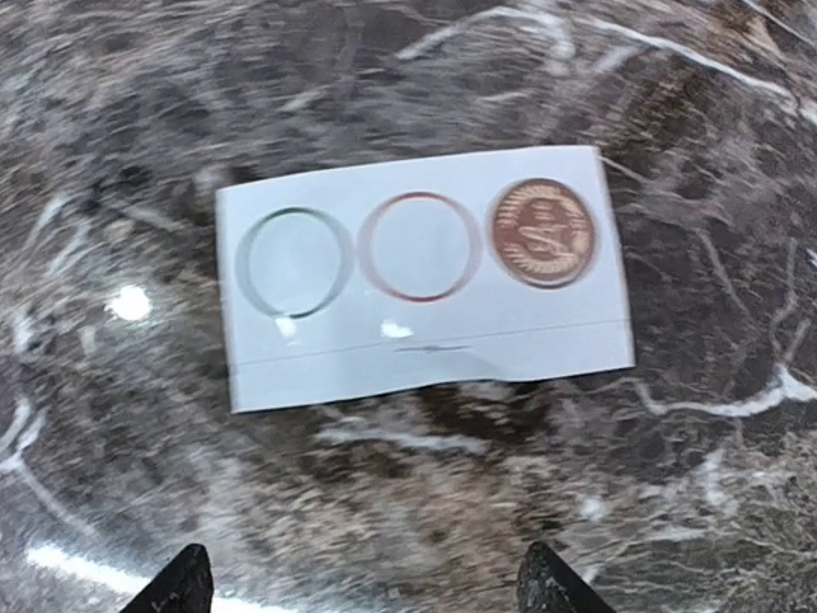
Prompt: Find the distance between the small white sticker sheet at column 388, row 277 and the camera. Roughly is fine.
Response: about 14 centimeters

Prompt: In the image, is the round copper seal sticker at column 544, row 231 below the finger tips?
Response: no

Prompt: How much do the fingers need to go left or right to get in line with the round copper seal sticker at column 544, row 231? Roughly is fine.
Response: right 5 centimeters

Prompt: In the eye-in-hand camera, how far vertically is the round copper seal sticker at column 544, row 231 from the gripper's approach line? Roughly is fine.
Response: up 5 centimeters

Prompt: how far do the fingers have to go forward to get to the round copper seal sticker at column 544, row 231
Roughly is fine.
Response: about 8 centimeters

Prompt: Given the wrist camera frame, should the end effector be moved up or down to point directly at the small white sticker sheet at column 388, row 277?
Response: up

